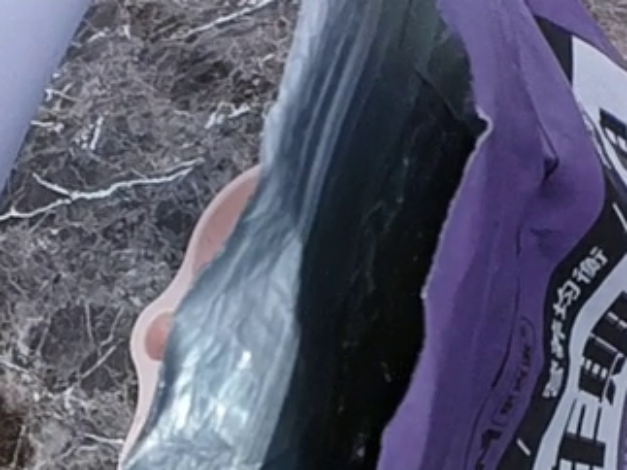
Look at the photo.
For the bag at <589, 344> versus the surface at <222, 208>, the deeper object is the surface at <222, 208>.
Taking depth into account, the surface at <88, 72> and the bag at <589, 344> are twenty-seven inches apart.
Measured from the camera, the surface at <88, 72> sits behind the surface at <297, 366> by twenty-four inches.
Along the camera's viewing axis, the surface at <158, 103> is twenty-four inches out.
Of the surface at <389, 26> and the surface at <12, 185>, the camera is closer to the surface at <389, 26>.
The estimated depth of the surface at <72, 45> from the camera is twenty-nine inches.
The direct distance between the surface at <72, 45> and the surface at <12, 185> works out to seven inches.
